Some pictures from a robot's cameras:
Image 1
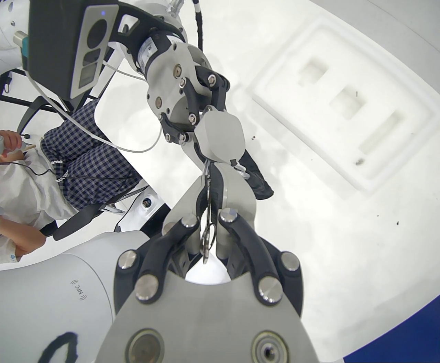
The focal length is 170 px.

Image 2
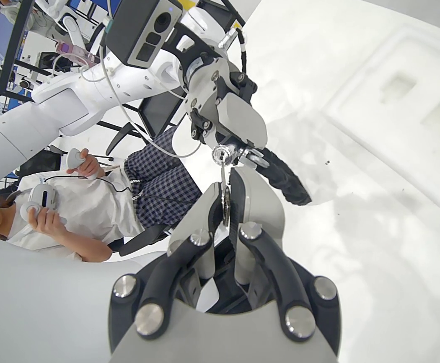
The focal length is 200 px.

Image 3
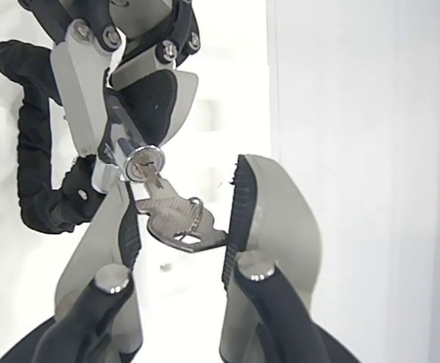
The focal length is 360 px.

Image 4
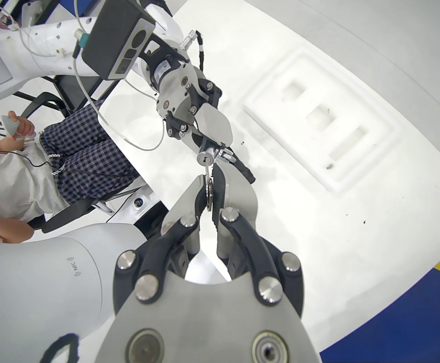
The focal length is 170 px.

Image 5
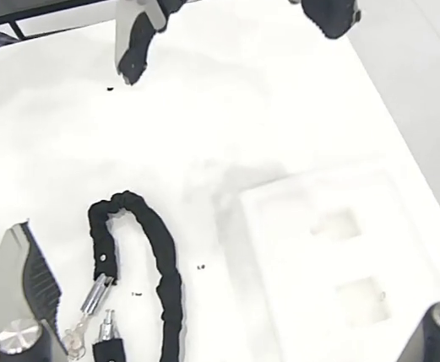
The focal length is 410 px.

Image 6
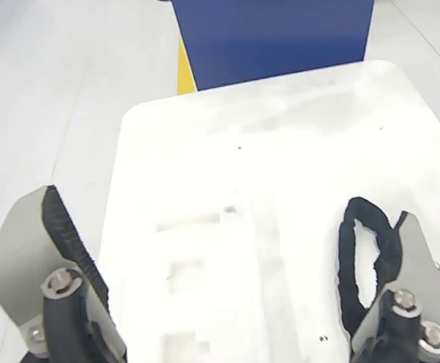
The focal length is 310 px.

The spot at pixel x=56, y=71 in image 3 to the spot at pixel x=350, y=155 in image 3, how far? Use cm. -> 174.7cm
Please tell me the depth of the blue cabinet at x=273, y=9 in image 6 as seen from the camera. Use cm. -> 63.7cm
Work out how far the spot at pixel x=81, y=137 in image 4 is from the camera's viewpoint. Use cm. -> 65.8cm
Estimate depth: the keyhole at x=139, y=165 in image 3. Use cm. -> 14.5cm
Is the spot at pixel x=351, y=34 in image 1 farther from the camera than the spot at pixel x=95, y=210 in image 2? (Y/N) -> N
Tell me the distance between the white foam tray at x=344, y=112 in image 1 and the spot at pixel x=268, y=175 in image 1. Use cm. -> 19.3cm
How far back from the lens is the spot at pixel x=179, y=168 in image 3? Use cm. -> 44.1cm
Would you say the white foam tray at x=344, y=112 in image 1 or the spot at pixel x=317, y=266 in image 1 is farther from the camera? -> the spot at pixel x=317, y=266 in image 1
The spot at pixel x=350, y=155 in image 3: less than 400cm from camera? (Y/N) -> Y
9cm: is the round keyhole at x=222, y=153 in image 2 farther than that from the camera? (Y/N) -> Y
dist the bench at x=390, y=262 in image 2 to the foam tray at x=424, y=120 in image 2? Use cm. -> 24.2cm
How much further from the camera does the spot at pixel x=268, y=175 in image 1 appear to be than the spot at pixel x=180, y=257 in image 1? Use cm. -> 30.2cm
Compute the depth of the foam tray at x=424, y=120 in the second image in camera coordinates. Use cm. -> 28.1cm
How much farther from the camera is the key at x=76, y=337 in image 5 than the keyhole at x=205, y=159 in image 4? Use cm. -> 29.1cm
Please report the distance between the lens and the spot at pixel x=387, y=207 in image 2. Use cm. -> 32.3cm
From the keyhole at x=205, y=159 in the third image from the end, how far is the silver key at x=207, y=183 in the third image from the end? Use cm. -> 5.6cm
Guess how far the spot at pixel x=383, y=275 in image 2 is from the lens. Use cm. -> 31.4cm
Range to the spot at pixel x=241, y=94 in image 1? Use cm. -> 38.8cm
